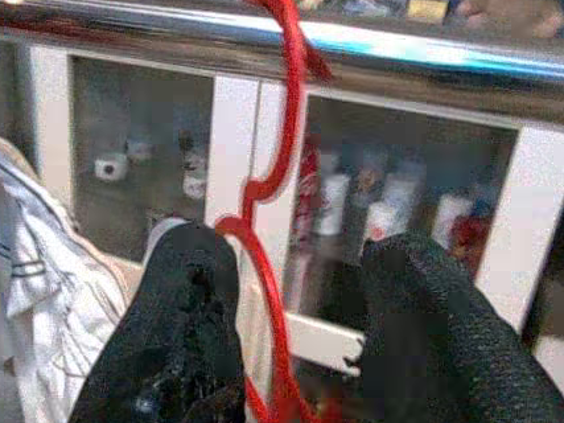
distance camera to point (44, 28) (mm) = 162
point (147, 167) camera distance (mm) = 939
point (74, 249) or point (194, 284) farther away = point (74, 249)
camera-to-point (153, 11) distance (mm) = 148
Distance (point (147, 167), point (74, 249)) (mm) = 732
